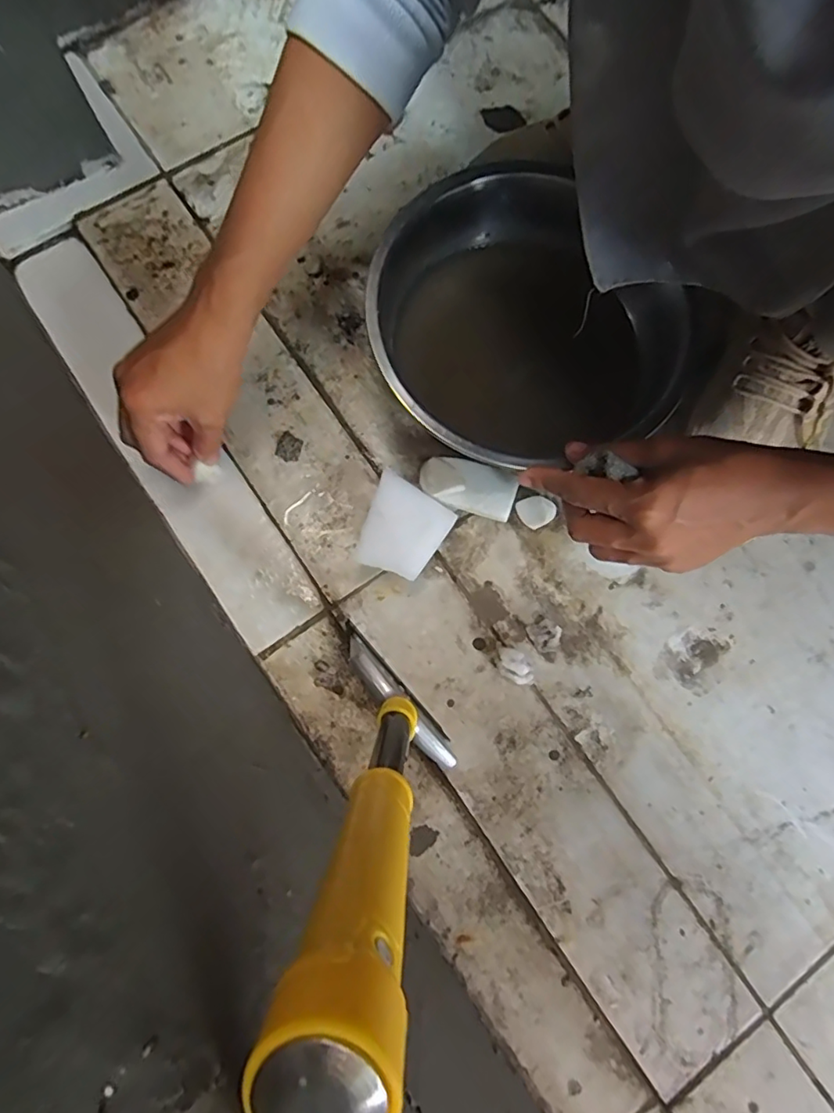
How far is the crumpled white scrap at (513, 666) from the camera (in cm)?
41.6
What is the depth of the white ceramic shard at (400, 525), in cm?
42.7
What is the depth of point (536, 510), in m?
0.433
